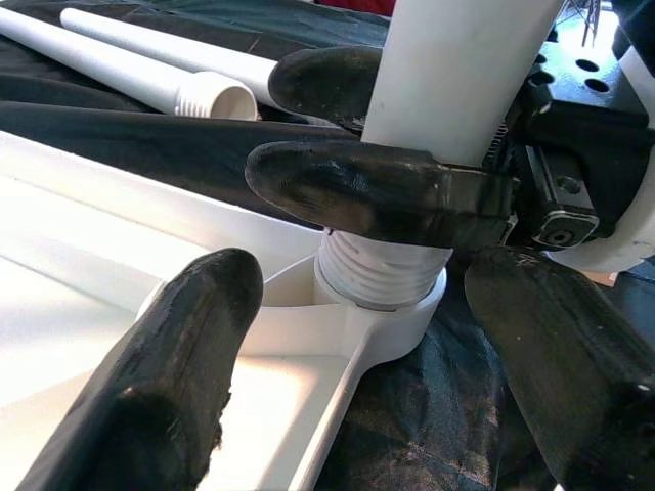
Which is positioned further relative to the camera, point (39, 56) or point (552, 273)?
point (39, 56)

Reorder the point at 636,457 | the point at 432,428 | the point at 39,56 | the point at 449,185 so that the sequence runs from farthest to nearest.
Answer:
the point at 39,56, the point at 432,428, the point at 449,185, the point at 636,457

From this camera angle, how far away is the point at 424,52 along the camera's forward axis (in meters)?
0.093

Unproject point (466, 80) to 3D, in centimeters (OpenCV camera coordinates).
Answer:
(3.0, -3.8, 9.4)

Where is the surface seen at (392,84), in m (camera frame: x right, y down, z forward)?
(0.015, -0.041, 0.103)

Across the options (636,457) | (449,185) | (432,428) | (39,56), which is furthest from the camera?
(39,56)

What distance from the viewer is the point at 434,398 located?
156 millimetres

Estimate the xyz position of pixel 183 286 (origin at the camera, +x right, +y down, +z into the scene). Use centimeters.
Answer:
(-2.6, 0.7, 7.1)

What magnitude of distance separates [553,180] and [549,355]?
50 mm

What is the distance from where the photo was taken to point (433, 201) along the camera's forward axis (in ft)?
0.301

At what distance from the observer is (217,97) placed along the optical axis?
0.272m

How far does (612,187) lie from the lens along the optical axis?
10.7 cm

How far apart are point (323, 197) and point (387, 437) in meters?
0.094

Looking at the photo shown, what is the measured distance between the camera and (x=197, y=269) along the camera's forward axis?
81 millimetres

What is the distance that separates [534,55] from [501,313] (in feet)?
0.200

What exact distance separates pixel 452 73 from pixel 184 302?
0.075m

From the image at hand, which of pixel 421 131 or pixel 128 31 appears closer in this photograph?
pixel 421 131

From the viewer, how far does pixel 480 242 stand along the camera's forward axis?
0.100 meters

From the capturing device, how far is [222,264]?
87 mm

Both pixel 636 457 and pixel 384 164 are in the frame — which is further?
pixel 384 164

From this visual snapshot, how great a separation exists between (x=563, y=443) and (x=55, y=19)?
2.148ft

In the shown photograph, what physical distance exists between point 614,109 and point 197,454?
115 millimetres

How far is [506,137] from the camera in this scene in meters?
0.112
